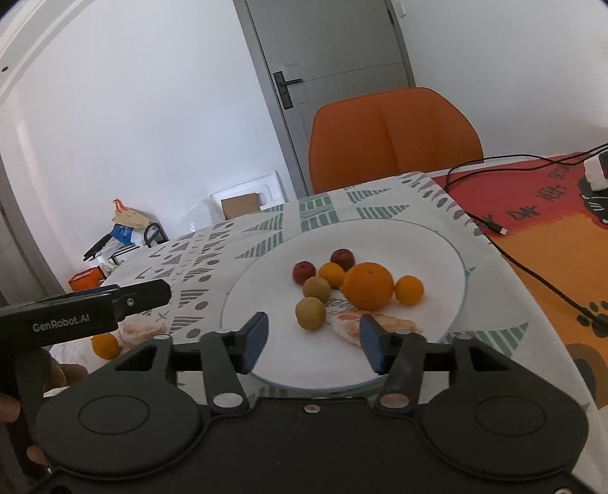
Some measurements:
**Which is at a greater distance from the camera, the point at x=524, y=295 or the point at x=357, y=106?**
point at x=357, y=106

**Which one is closer up, the point at x=467, y=177 or the point at x=253, y=14?**
point at x=467, y=177

**How far off is the point at x=430, y=154 from whoever took this picture (meters)? Number only.**
0.686

**What is the true 3D distance from the point at x=430, y=154 to the point at x=253, y=14 (meters)? Number only.**
1.363

**Is the point at x=275, y=100 less than 1m away from where the picture was taken? Reply YES or NO.**
NO

